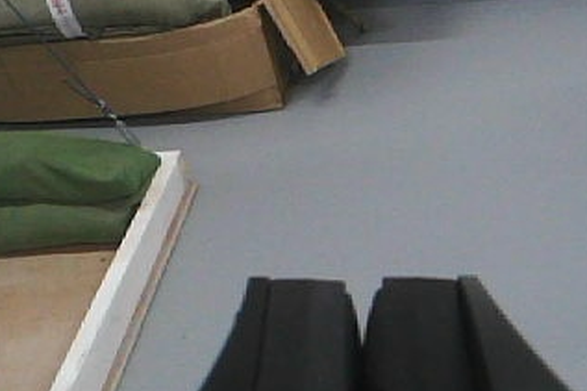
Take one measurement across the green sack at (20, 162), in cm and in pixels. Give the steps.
Actual size ≈ 12.7 cm
Edges: (19, 133), (22, 201)
Size in pixels = √((22 − 19)² + (201 − 133)²) = 68 px
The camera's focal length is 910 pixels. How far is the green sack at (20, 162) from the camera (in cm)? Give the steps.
Distance = focal length × actual size ÷ size in pixels = 910 × 12.7 ÷ 68 = 170.0 cm
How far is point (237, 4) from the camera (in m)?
2.224
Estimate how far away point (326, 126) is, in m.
2.021
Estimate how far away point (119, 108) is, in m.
2.110
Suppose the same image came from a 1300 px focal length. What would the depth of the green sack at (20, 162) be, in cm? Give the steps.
Distance = focal length × actual size ÷ size in pixels = 1300 × 12.7 ÷ 68 = 242.8 cm
